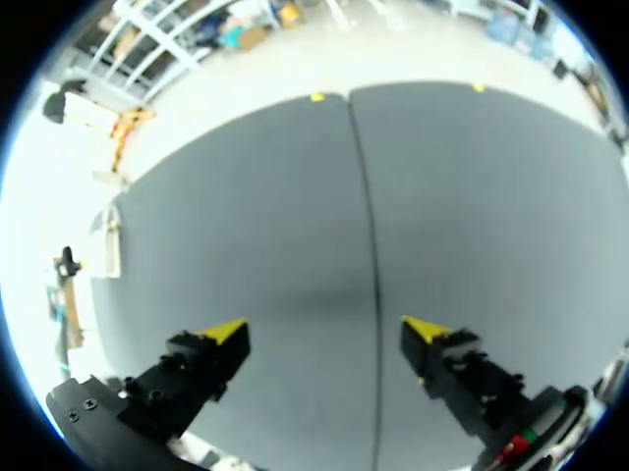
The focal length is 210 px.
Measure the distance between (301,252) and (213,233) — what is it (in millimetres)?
141

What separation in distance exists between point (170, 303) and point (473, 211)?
0.485 m

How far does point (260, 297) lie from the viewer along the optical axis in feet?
0.819

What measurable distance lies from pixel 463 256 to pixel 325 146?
0.212 metres

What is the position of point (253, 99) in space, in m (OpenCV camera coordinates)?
(-0.127, -0.259, 0.294)

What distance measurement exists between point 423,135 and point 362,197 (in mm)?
118

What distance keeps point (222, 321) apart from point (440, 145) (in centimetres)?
37.7

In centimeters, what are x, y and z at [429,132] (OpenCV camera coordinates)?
(13.5, -14.2, 21.5)

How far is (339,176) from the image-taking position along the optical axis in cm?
23.8

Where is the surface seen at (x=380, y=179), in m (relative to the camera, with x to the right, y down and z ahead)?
(0.065, -0.075, 0.226)

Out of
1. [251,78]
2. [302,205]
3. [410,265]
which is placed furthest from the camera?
[251,78]

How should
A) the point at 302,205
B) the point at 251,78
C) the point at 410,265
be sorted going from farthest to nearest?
the point at 251,78 > the point at 302,205 > the point at 410,265

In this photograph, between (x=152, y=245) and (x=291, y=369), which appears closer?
(x=291, y=369)

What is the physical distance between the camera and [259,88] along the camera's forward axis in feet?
0.961

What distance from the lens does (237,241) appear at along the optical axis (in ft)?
0.866

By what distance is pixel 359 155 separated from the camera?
9.22 inches

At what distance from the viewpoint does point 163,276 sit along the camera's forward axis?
30.3 cm

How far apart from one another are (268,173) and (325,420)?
353 mm

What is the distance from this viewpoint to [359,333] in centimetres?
21.8

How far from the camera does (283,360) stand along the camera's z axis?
9.31 inches

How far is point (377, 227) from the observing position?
22.3 centimetres

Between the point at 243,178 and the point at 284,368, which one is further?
the point at 243,178

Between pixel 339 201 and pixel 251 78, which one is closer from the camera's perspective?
pixel 339 201
